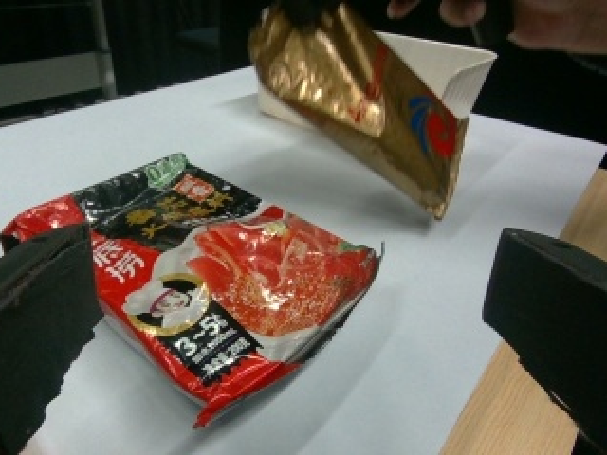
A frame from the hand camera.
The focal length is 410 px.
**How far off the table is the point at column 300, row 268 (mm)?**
Roughly 36 mm.

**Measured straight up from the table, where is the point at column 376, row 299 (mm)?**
Roughly 0 mm.

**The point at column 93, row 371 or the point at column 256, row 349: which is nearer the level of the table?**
The point at column 93, row 371.

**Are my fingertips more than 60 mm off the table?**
Yes.

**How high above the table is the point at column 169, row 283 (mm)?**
Roughly 36 mm.

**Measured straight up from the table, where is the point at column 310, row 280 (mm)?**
Roughly 35 mm.

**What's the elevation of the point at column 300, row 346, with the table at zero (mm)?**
Roughly 31 mm.

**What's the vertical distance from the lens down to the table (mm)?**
Roughly 180 mm.

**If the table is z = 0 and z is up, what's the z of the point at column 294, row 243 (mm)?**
Roughly 38 mm.

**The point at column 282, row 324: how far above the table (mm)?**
Roughly 30 mm.

